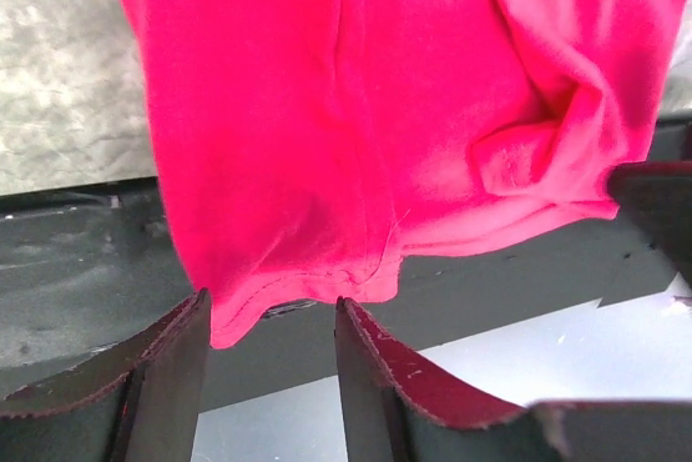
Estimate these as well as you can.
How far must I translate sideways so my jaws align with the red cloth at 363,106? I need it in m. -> Close to 0.031 m right.
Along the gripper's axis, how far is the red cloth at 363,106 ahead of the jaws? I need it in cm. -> Close to 6.8 cm.
